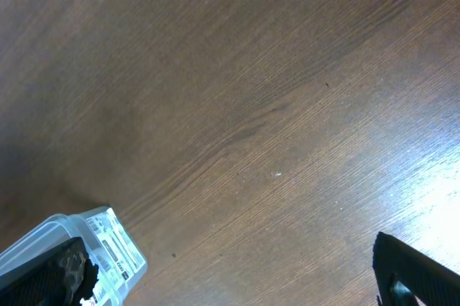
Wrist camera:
Prompt: do i go right to grab the container at (94, 225)? (yes/no)
Response: no

Prompt: Would the container at (94, 225) remain out ahead of the end effector after it moves 50 cm forward? (yes/no)
Response: no

